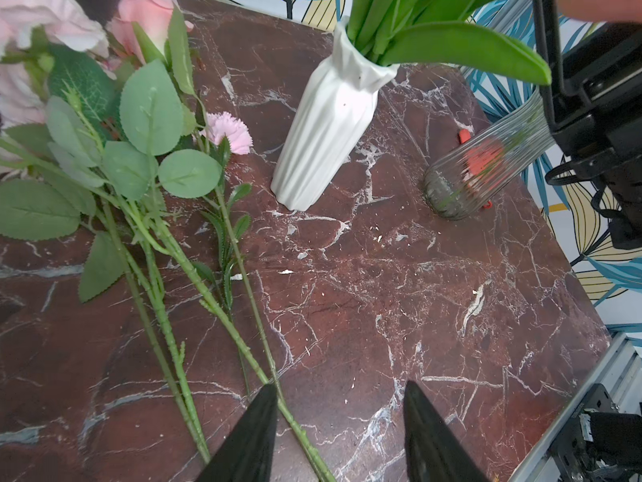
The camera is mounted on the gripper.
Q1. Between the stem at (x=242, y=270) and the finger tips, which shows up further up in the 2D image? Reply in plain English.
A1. The stem at (x=242, y=270) is further up in the 2D image.

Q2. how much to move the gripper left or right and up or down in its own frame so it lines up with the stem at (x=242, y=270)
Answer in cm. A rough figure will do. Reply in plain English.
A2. In gripper coordinates, pointing the fingers straight at the stem at (x=242, y=270) calls for a shift of 9 cm to the left and 5 cm down.

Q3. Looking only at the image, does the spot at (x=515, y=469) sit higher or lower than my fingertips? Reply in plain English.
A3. The spot at (x=515, y=469) is lower in the image.

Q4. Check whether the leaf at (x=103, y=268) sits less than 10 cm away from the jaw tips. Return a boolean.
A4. false

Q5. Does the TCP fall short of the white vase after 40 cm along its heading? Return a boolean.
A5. false

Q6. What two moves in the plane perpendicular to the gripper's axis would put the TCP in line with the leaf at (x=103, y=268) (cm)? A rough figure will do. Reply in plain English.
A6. To line the gripper up with the leaf at (x=103, y=268) in its own frame, it should move 19 cm to the left and 3 cm down.

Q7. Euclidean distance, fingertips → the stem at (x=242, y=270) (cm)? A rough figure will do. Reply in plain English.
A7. 18 cm away.

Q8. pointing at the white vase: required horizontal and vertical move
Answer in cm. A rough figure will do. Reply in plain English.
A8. The offset is 0 cm to the left and 8 cm up.

